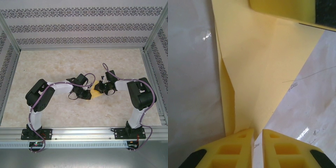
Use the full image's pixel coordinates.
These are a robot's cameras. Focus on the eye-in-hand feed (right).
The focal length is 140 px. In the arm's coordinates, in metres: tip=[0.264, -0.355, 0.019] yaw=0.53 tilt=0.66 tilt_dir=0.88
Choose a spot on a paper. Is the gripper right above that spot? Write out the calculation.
Paper: pixel (259, 70)
Spot straight below the gripper: (255, 132)
Error right in the image ≈ 0.002 m
Error up in the image ≈ 0.044 m
Image right, in the arm's axes = (cos(yaw), sin(yaw)) = (cos(0.53), sin(0.53)) = (0.863, 0.506)
Image up, in the arm's axes = (-sin(yaw), cos(yaw)) = (-0.506, 0.863)
Move = error right * image right + error up * image up = 0.002 * (0.863, 0.506) + 0.044 * (-0.506, 0.863) = (-0.021, 0.039) m
Goal = tip + move = (0.264, -0.355) + (-0.021, 0.039) = (0.243, -0.316) m
Distance to move = sqrt((-0.021)^2 + 0.039^2) = 0.044 m
Lined up (within 0.02 m)? 0.044 >= 0.02, so no
